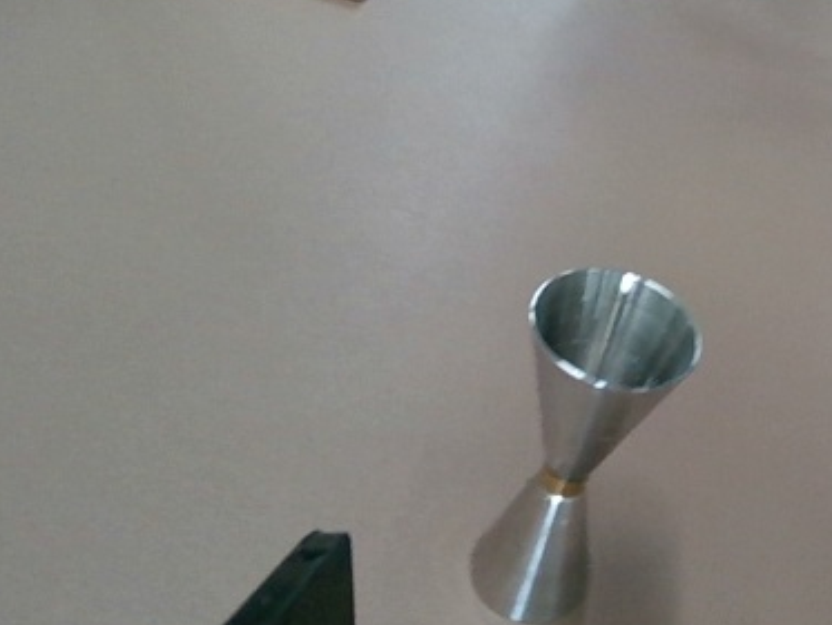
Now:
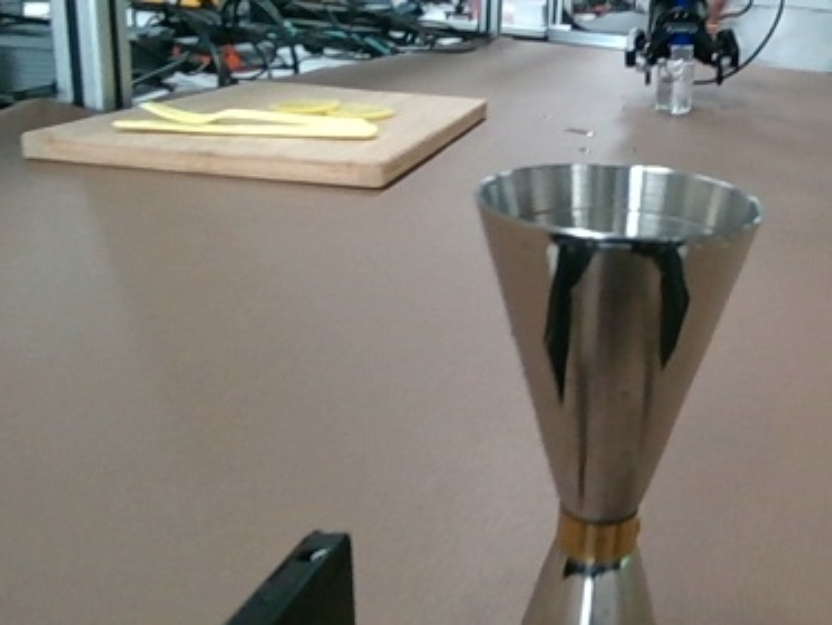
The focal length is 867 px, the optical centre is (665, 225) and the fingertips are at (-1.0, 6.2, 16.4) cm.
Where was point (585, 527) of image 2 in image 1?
[558, 480]
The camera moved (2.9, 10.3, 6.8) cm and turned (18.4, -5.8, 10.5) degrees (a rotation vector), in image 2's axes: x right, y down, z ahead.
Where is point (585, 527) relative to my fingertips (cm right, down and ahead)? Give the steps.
Same point in image 1: (558, 480)
Lens distortion: small
With the camera's turn undone = (558, 480) rotated by (-18.4, 5.8, -10.5) degrees = (721, 834)
Disparity in y = 834 - 527 = 307 px
Pixels from centre = 834 - 225 = 609 px
Depth = (focal length * move down - pixels from centre * move ahead) / disparity = (867 * 10.3 - 609 * 6.8) / 307 = (8930.1 - 4141.2) / 307 = 4788.9 / 307 = 15.6 cm
Right of the camera = (x - centre x) * depth / focal length = (585 - 665) * 15.6 / 867 = -1.4 cm
Down from the camera = (y - centre y) * depth / focal length = (527 - 225) * 15.6 / 867 = 5.4 cm
From the fingertips = (right, down, depth) - fingertips = (-1.4, 5.4, 15.6) - (-1.0, 6.2, 16.4) = (-0.4, -0.8, -0.8) cm
Would closing now pinch that exact spot? yes
